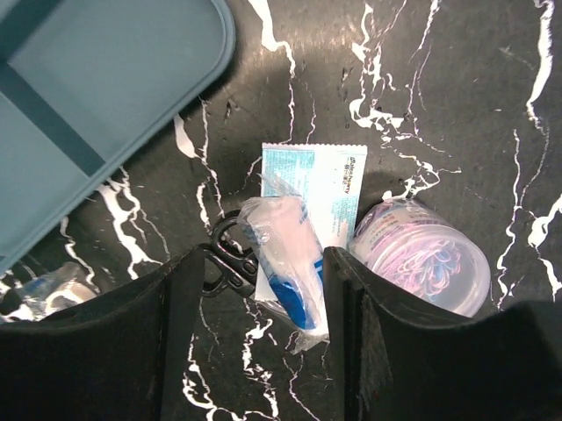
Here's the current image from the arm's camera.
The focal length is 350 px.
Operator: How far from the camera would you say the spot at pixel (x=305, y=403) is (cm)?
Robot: Approximately 26.5 centimeters.
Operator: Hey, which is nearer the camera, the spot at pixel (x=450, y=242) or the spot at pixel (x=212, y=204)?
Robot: The spot at pixel (x=450, y=242).
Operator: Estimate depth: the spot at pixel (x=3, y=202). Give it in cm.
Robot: Approximately 20.4 centimeters.
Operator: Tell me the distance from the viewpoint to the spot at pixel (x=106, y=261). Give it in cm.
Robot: Approximately 22.1 centimeters.
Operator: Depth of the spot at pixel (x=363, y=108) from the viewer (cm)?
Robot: Approximately 18.9 centimeters.
